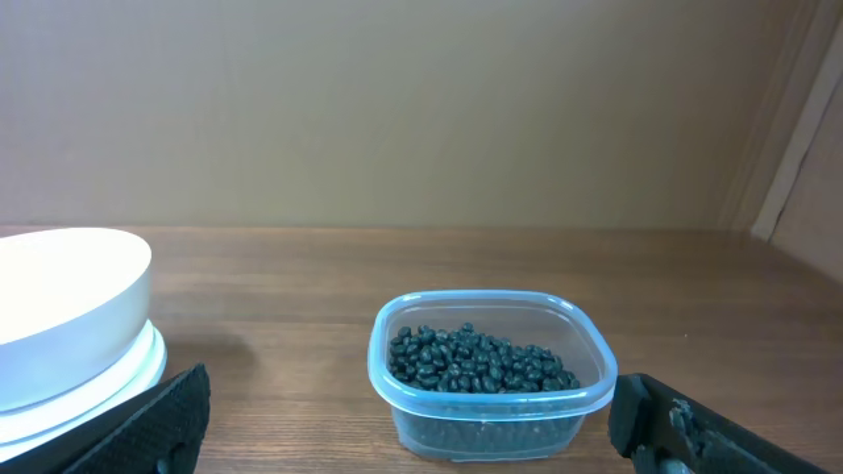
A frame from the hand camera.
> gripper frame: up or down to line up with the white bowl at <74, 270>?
Down
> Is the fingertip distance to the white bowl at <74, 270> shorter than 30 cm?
No
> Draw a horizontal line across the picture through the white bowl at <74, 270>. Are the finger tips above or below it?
Below
